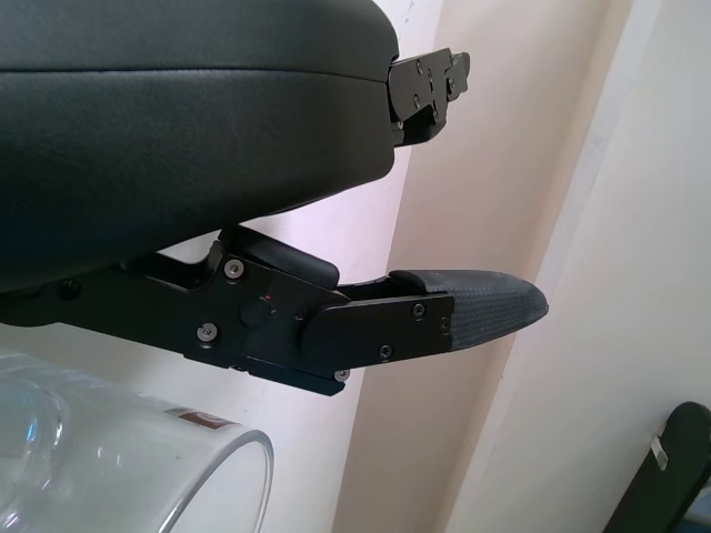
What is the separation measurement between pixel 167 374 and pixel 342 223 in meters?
0.224

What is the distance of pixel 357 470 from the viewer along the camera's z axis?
2.594 ft

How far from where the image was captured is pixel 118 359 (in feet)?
0.550

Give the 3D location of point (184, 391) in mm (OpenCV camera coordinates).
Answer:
(-83, 63, 214)

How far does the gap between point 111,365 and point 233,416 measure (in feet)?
0.404

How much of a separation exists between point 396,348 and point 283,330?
27 mm

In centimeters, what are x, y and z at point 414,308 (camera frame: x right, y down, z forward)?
(1.4, 1.0, 10.2)

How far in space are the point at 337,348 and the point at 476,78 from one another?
0.547 metres

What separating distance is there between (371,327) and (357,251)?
34.9cm

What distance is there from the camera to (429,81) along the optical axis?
126 millimetres

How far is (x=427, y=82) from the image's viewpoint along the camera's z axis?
0.410 ft

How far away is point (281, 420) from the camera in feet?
1.178

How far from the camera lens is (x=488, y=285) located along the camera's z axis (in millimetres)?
116

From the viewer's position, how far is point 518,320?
128 millimetres

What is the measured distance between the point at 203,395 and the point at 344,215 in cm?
20.6

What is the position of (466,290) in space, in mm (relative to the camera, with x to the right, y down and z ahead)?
(28, 7, 111)

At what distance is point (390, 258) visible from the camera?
2.098 feet

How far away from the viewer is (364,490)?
0.802 metres
